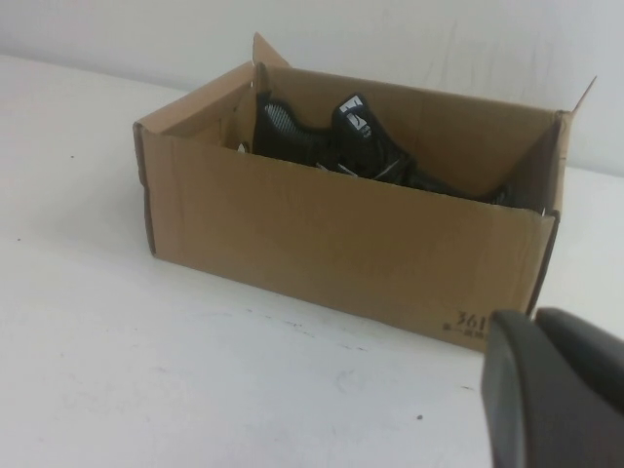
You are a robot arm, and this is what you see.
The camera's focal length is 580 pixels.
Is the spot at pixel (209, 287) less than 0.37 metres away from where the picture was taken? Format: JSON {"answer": false}
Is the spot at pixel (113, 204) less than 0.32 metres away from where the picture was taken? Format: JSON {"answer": false}
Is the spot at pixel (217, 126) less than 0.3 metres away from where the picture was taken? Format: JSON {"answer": false}
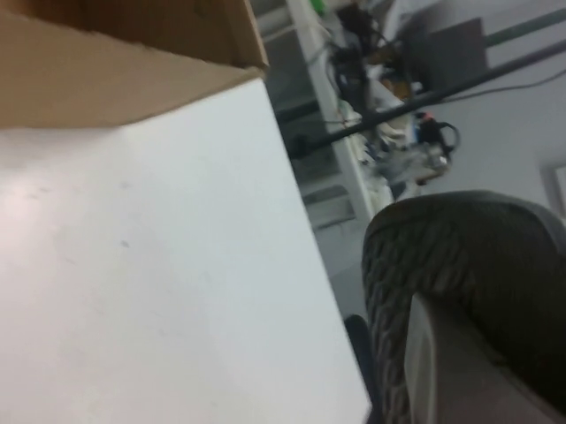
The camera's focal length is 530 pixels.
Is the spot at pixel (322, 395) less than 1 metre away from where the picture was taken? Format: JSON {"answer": true}
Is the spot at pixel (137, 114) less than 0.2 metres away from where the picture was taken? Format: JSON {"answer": false}
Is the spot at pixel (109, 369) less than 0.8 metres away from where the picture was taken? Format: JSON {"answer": true}
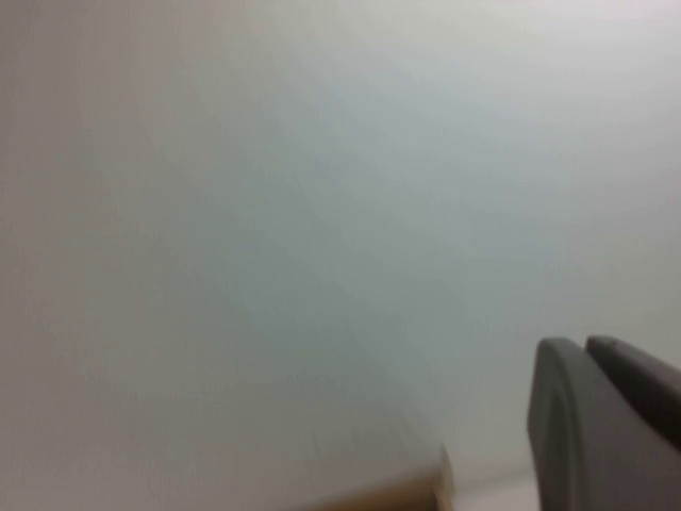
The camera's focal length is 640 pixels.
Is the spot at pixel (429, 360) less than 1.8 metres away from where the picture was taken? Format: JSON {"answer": true}
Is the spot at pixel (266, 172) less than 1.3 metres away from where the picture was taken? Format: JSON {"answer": true}
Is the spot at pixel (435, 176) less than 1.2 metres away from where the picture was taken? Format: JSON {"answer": true}
